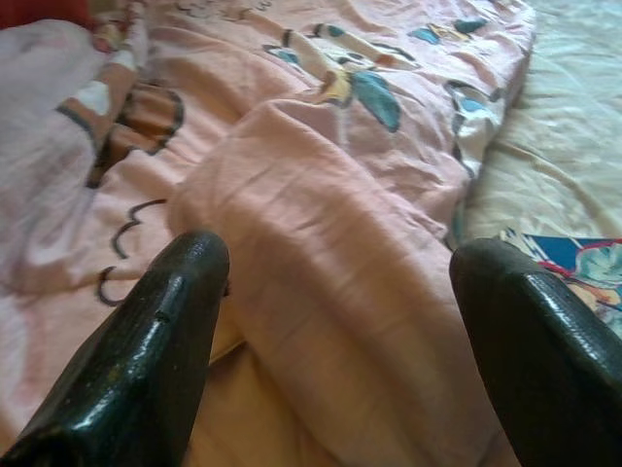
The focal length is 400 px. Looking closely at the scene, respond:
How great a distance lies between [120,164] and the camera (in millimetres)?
320

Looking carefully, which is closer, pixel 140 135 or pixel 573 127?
pixel 140 135

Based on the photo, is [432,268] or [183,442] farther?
[432,268]

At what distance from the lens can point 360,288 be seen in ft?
0.532

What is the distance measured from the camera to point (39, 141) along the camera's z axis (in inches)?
11.30

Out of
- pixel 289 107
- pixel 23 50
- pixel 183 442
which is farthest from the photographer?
pixel 23 50

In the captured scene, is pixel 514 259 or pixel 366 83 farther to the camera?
pixel 366 83

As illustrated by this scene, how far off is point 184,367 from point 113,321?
15 mm

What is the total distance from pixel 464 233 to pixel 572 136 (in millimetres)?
253

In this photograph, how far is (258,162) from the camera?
19.0cm

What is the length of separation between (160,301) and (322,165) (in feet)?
0.426

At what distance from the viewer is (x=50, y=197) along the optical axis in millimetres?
275

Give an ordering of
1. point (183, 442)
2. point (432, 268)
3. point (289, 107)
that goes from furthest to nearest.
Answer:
point (289, 107)
point (432, 268)
point (183, 442)

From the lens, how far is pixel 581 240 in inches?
12.45

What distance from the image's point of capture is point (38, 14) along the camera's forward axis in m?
0.461

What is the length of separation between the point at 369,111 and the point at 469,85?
6.91 inches

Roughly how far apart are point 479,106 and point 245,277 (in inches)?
11.44

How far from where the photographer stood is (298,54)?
0.509 m

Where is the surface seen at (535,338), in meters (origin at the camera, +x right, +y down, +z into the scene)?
(0.040, 0.019, 0.067)

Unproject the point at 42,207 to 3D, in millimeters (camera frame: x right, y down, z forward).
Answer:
(-186, -17, 269)

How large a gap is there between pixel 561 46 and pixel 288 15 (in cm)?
49.0

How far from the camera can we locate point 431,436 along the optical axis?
0.163 metres

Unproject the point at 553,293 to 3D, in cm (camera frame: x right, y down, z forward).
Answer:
(4.4, 1.1, 6.9)
